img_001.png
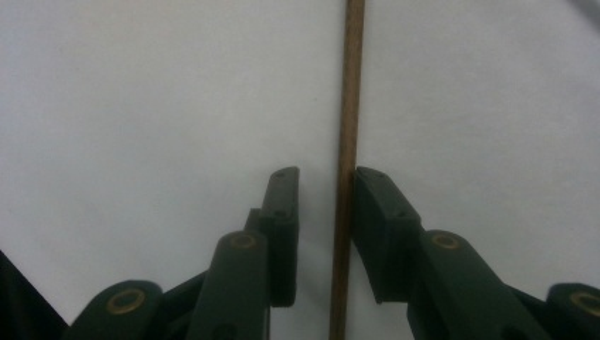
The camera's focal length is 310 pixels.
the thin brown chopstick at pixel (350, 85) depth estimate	110mm.
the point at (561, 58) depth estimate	112mm.
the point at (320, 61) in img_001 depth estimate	114mm.
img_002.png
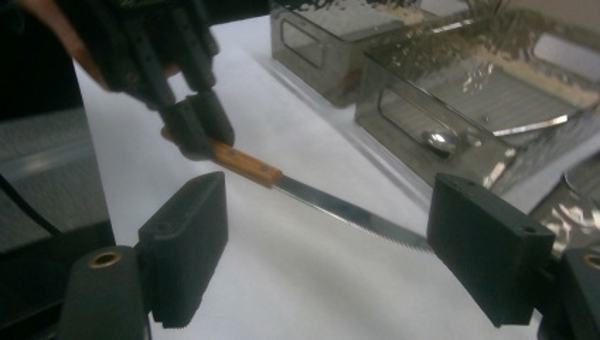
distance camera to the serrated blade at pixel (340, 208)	172mm.
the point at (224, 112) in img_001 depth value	114mm.
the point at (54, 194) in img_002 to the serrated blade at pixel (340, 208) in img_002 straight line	1218mm.
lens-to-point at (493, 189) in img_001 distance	111mm.
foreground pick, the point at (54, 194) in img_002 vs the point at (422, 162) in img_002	The point at (422, 162) in img_002.
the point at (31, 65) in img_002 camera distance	1059mm.
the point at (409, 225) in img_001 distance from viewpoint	69mm.
